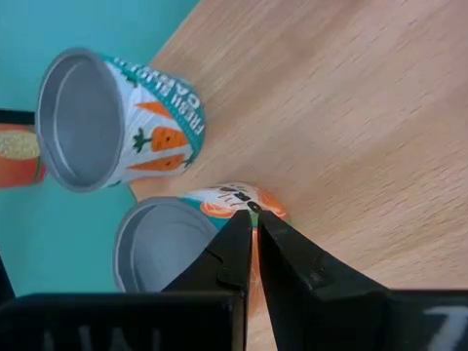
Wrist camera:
can see the carrot-labelled can: yes
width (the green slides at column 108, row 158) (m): can't see any green slides
